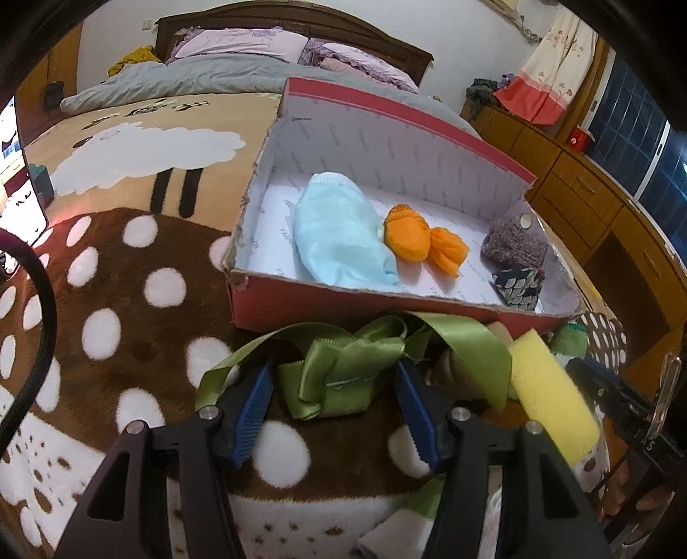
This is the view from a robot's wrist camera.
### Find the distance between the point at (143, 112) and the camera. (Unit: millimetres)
374 millimetres

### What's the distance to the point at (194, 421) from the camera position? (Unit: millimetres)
68 millimetres

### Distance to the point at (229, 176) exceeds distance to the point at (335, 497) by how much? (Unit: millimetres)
115 millimetres

